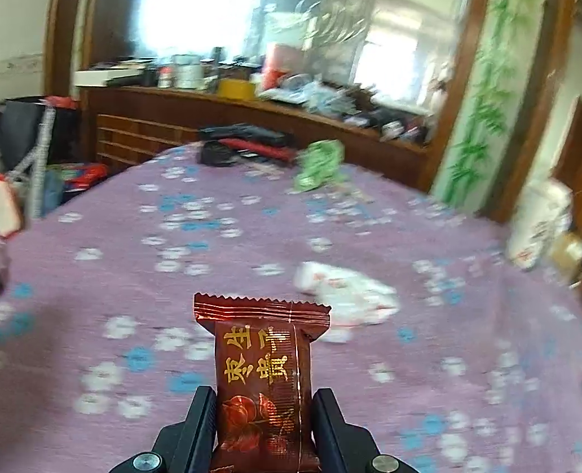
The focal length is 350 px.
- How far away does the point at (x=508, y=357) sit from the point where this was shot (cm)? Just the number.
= 31.9
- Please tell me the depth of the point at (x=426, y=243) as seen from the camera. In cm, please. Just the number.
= 53.1
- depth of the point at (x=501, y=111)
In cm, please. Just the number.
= 87.4
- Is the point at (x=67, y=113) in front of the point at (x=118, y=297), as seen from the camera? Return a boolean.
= False
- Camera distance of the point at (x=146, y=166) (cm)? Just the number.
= 54.1
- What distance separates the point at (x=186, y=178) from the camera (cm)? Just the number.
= 53.3
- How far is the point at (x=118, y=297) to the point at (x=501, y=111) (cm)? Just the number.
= 109.7
